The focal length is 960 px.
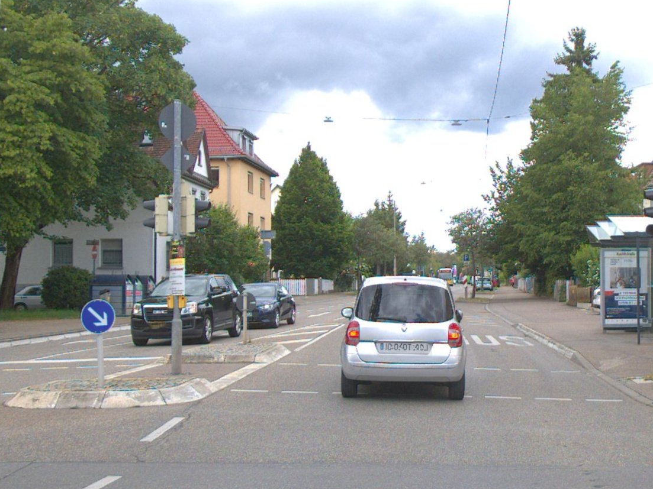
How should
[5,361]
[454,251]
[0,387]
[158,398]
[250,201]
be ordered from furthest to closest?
[250,201]
[454,251]
[5,361]
[0,387]
[158,398]

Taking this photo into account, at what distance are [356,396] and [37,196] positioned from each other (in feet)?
83.6

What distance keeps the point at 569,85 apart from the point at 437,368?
5186 centimetres

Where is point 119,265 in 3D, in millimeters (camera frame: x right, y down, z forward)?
(-10415, 1061, 49924)

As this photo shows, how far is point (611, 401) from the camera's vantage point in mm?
12546

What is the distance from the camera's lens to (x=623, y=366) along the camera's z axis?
16.9 m

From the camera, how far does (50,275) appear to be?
143ft

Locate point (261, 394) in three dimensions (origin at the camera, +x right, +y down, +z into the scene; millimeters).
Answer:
(-867, 1921, 12974)

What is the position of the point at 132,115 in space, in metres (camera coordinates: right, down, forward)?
(-7.93, -5.08, 40.83)

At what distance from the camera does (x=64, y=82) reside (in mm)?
35015

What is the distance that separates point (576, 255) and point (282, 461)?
4846 cm

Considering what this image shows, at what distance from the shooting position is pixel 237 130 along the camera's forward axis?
6932cm

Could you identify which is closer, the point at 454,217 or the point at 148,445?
the point at 148,445

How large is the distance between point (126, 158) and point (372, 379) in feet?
99.8

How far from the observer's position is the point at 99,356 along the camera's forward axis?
2078 centimetres

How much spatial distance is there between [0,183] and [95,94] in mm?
4399

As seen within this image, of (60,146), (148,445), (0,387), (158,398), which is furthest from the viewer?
(60,146)

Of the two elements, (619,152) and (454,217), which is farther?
(454,217)

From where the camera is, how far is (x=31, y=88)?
3311 centimetres

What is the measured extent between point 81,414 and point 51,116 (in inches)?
1082

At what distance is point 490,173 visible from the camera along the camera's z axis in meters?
61.3

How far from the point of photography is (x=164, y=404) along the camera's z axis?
11.8 metres

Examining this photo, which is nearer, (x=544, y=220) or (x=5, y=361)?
(x=5, y=361)
